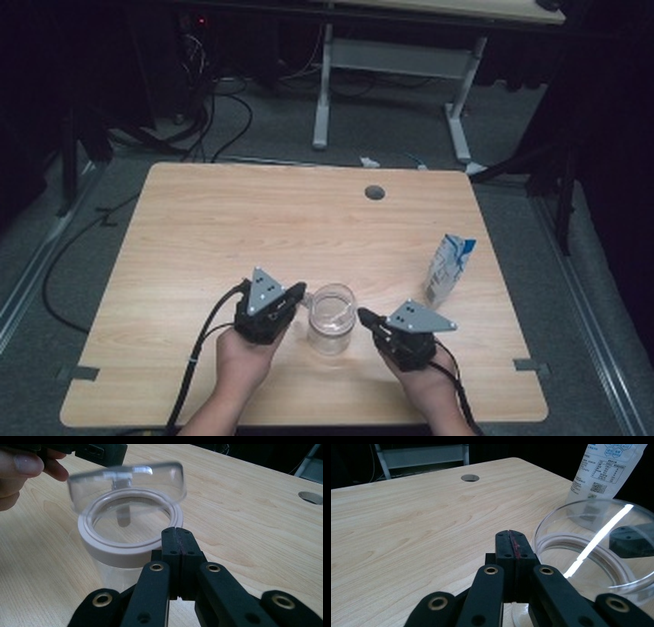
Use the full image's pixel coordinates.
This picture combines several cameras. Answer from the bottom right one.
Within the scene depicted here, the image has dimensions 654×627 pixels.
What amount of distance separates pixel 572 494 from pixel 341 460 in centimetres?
151.5

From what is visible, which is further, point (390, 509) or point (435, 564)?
point (390, 509)

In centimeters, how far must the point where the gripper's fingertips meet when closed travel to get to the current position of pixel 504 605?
11.0

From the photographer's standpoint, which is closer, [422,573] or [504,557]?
[504,557]

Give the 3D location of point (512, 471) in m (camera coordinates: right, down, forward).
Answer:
(0.061, -0.195, 0.501)

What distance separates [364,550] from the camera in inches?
9.29

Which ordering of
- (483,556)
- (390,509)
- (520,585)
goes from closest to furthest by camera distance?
(520,585) < (483,556) < (390,509)

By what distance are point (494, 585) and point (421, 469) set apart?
1689 mm

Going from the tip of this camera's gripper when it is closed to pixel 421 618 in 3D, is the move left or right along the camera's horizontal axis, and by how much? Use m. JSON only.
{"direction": "left", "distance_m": 0.032}

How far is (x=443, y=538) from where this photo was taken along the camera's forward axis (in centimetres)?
26.4

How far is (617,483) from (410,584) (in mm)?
331

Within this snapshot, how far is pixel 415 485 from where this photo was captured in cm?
38.8

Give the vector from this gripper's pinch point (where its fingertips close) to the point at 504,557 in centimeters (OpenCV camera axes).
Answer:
(-0.5, 0.4, -3.2)

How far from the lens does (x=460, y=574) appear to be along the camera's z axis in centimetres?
21.8

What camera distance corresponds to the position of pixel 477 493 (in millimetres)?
384

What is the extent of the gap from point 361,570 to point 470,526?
166mm

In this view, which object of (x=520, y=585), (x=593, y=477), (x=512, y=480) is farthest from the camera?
(x=512, y=480)

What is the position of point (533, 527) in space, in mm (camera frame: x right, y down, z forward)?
(78, -14, 305)

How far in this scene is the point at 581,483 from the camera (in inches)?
11.24

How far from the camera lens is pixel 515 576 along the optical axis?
0.080 meters

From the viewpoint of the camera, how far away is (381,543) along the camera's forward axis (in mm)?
248

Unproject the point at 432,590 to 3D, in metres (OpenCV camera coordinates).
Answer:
(-0.072, 0.066, 0.199)

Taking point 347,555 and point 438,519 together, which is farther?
point 438,519

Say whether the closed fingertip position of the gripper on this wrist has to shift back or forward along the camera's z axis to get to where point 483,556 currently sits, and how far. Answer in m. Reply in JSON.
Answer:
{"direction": "forward", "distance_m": 0.131}

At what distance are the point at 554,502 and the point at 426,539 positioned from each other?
287 mm

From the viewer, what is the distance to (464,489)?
39.2cm

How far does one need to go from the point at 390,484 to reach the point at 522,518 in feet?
1.031
